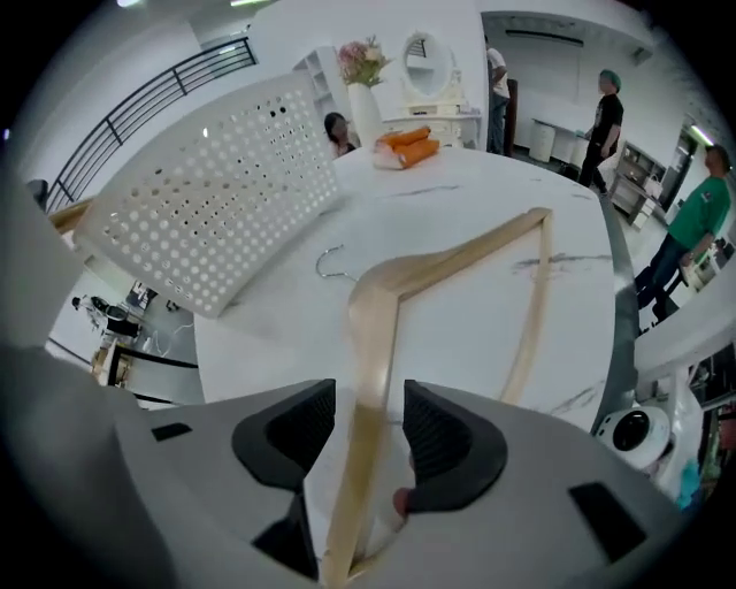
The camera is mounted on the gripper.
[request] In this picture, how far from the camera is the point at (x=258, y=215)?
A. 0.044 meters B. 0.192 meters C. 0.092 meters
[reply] B
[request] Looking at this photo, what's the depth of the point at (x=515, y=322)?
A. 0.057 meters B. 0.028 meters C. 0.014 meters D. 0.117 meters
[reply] D
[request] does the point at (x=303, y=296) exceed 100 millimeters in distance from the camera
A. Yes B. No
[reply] A
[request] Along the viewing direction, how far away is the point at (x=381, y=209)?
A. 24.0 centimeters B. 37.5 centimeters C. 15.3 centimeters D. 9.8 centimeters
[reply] A
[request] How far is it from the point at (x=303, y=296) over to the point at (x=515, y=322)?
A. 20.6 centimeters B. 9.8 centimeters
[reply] A
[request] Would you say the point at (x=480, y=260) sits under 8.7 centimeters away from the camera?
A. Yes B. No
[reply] B
